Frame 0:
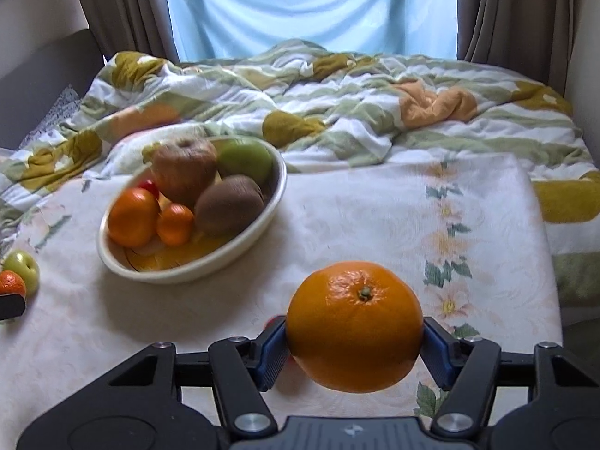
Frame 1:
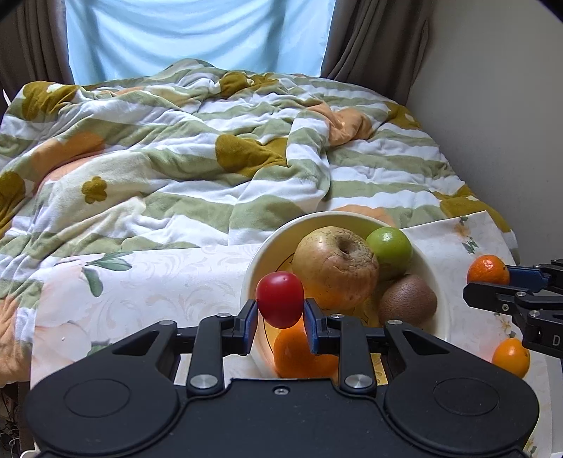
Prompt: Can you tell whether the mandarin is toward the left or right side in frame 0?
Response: Left

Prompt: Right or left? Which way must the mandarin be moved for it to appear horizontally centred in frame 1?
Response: Left

